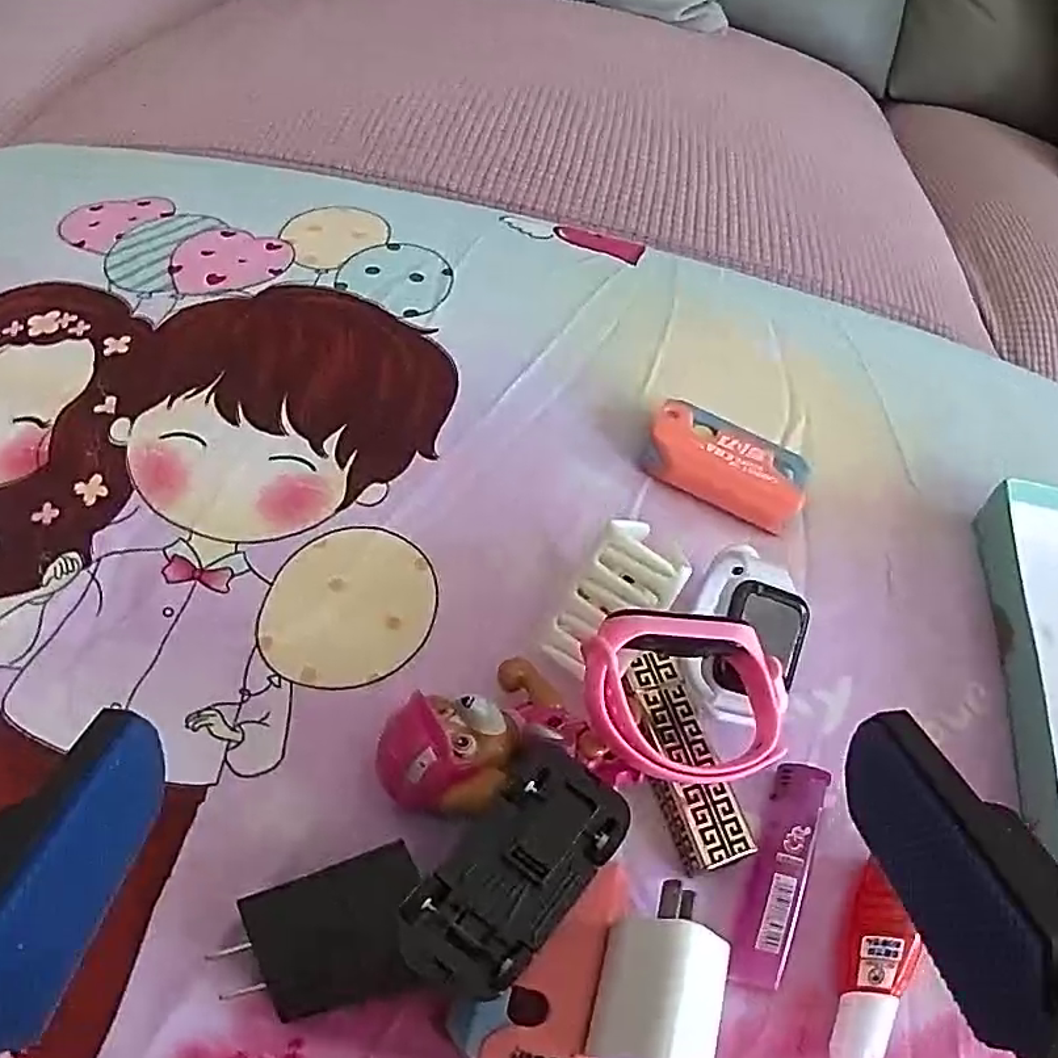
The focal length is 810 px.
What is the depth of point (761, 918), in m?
0.215
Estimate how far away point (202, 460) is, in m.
0.299
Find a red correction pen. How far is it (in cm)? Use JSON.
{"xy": [873, 957], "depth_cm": 20.0}
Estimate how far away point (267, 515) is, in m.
0.292
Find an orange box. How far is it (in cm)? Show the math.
Position in the image: (729, 465)
Edges: (648, 431), (803, 503)
Span in the image = √((803 - 648)² + (503 - 431)²) = 171 px
Real span ≈ 6.9 cm
Distance from the camera = focal length · real span / span in the image = 810 · 6.9 / 171 = 32.7 cm
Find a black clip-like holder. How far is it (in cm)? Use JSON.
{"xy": [512, 865], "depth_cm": 18.9}
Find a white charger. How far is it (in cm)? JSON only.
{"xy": [663, 990], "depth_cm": 17.6}
